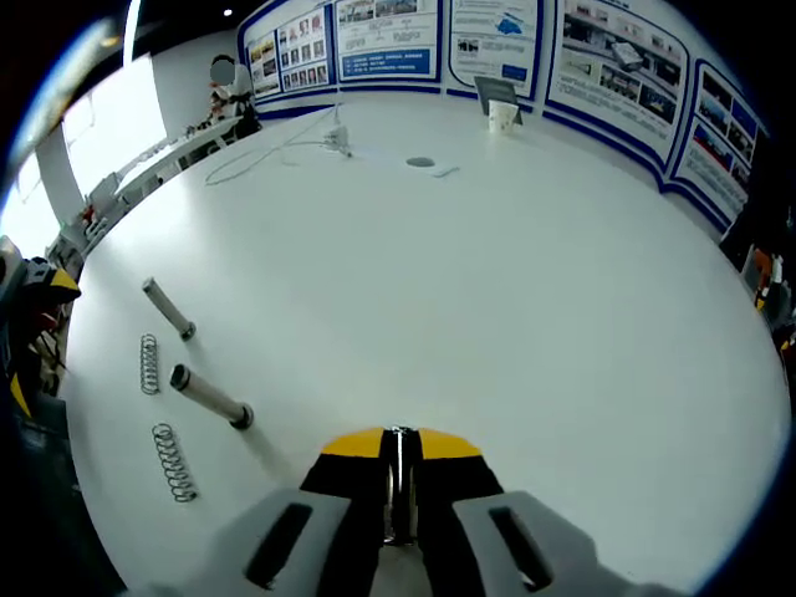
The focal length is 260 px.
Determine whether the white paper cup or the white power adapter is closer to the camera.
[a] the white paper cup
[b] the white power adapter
b
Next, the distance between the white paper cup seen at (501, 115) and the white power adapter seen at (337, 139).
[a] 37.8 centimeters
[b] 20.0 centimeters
a
